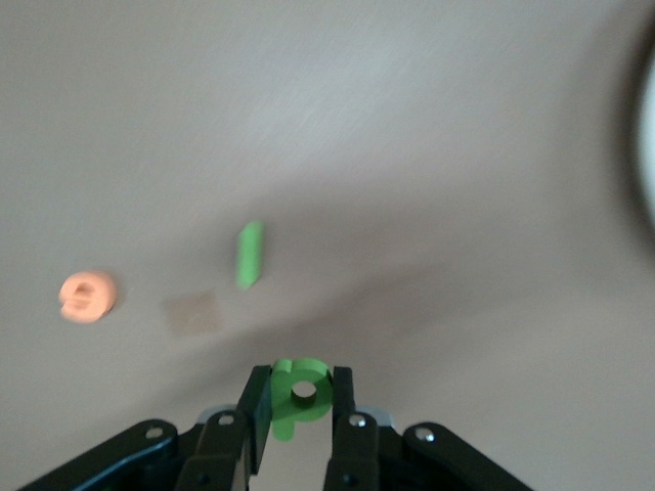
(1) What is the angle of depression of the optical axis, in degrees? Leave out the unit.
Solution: 79
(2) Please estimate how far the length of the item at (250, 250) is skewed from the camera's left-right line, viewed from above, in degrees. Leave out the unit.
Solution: 84
